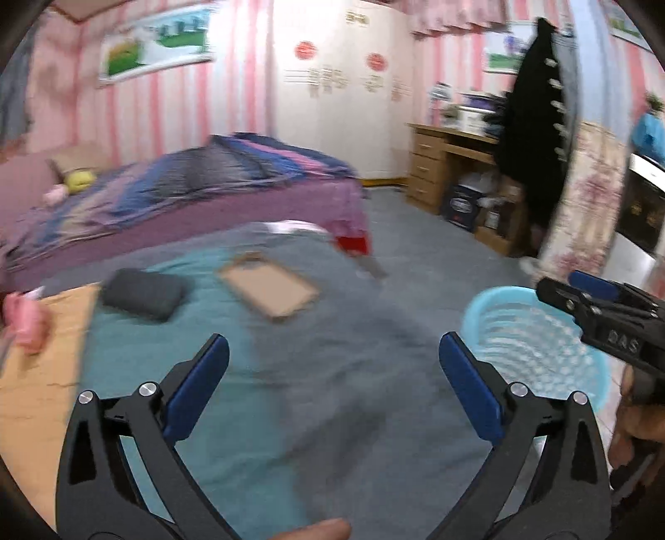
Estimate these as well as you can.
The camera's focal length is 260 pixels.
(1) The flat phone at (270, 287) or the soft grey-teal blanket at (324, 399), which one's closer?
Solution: the soft grey-teal blanket
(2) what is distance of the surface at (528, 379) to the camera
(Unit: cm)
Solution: 33.1cm
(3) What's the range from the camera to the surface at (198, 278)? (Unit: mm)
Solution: 340mm
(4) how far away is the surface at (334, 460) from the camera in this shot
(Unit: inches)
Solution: 5.9in
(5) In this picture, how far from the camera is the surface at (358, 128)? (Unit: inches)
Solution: 89.4in
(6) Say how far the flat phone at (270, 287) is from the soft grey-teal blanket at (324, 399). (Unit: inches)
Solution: 6.6in
